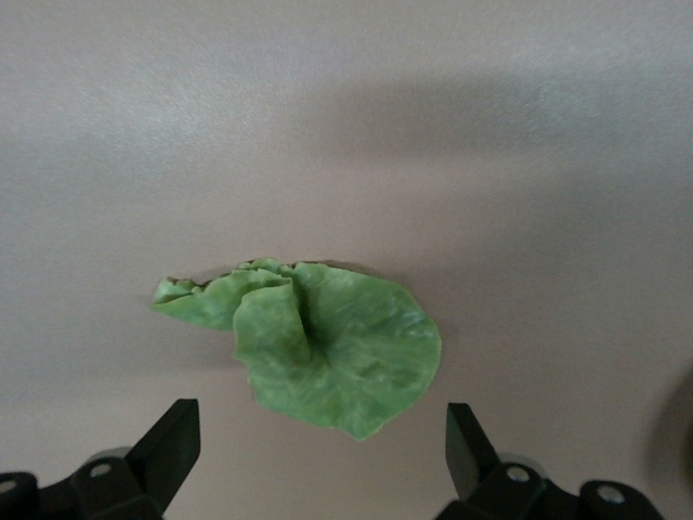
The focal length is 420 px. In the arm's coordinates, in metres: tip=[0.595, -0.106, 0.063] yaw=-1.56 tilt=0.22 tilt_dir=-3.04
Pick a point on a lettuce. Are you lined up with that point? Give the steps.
Lettuce: pixel (325, 347)
Spot straight below the gripper: (327, 346)
Gap right in the image ≈ -0.001 m
Gap up in the image ≈ 0.000 m
Image right, in the arm's axes = (cos(yaw), sin(yaw)) = (cos(-1.56), sin(-1.56)) = (0.011, -1.000)
Image up, in the arm's axes = (-sin(yaw), cos(yaw)) = (1.000, 0.011)
Move = gap right × image right + gap up × image up = -0.001 × (0.011, -1.000) + 0.000 × (1.000, 0.011) = (0.000, 0.001) m
New position = tip + move = (0.595, -0.106) + (0.000, 0.001) = (0.595, -0.105) m
Distance to move = √(0.000² + 0.001²) = 0.001 m
Lined up (within 0.02 m)? 0.001 < 0.02, so yes
